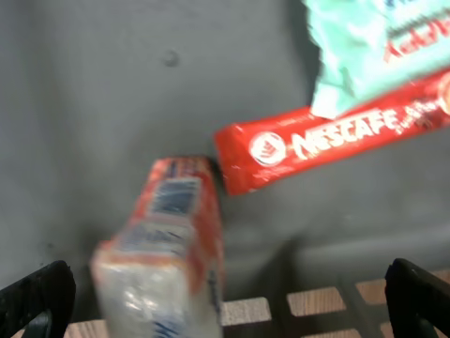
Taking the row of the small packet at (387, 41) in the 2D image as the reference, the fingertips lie below it.
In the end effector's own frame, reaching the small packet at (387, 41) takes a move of 5.4cm right, 6.6cm up and 4.2cm forward.
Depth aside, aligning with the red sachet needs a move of 2.0cm right and 2.3cm up.
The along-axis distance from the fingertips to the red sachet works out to 5.2cm.
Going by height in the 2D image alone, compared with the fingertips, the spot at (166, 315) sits lower.
